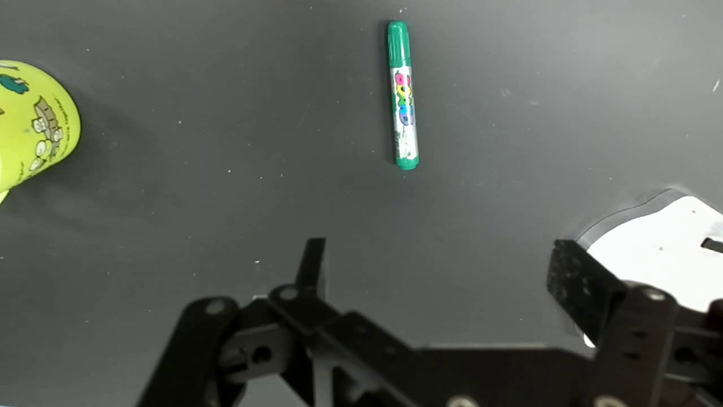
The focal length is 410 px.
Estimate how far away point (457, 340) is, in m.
0.474
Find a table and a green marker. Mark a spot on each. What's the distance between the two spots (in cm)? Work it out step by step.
Table: pixel (253, 198), depth ~ 38.1 cm
Green marker: pixel (404, 102), depth ~ 33.7 cm
Offset in the image plane ~ 15.5 cm
Depth offset = 38.1 - 33.7 = 4.4 cm
Distance = sqrt(offset in the image plane**2 + depth offset**2) = sqrt(15.5**2 + 4.4**2) = 16.1 cm
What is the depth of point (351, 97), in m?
0.351
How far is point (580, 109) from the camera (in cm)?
37.3
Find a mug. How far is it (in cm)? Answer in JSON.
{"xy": [35, 127], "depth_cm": 28.8}
